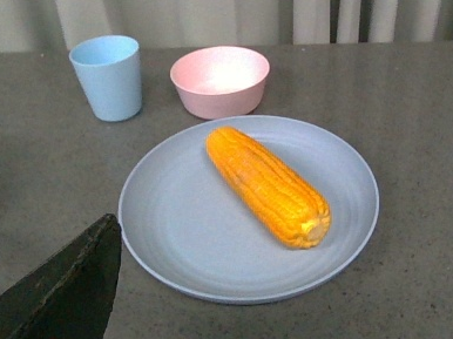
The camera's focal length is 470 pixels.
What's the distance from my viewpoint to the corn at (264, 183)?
39.2 centimetres.
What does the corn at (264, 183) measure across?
4.9 centimetres.
